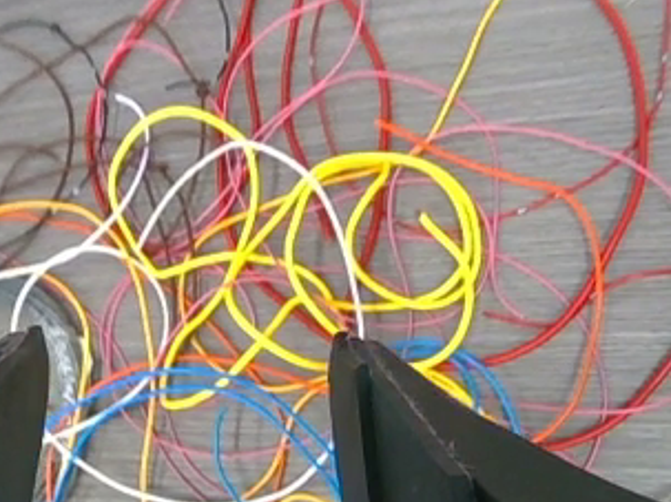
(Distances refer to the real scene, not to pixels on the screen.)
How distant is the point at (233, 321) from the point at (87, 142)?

113 mm

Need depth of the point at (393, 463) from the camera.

115 mm

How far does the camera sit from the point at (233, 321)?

359 mm

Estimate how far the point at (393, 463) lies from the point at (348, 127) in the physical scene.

264 mm

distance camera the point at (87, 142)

391 mm

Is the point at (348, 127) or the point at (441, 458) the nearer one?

the point at (441, 458)

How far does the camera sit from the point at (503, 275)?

339 mm

